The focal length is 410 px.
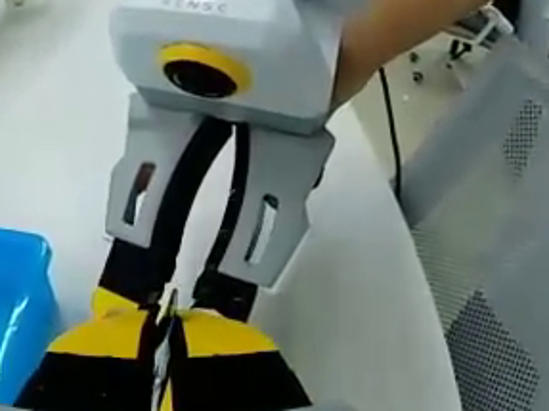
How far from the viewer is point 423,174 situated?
0.34m

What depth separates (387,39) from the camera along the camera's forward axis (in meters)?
0.20

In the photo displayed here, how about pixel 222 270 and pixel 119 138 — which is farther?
pixel 119 138

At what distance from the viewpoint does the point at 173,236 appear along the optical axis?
0.16 metres

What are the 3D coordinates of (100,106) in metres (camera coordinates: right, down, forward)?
(-0.170, -0.097, 0.362)

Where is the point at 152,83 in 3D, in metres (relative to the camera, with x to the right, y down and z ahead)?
(-0.041, -0.042, 0.128)

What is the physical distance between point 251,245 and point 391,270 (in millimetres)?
162

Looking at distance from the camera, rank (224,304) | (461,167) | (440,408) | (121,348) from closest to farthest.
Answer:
(121,348), (224,304), (440,408), (461,167)

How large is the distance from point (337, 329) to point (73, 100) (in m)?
0.33

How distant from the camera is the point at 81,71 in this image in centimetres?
40.2

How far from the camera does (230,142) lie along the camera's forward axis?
0.35 meters

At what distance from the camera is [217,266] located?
15.2cm

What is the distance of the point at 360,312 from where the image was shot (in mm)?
253

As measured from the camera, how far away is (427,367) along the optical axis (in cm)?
23.0

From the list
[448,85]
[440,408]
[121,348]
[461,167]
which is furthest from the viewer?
[448,85]

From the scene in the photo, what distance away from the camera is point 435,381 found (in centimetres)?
22.3

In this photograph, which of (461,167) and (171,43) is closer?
(171,43)

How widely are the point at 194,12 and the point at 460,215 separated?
0.28 m

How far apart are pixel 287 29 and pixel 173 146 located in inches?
3.04

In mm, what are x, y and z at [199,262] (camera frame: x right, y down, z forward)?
(-47, 38, 259)

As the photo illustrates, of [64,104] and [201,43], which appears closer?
[201,43]

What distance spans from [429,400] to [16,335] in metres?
0.23
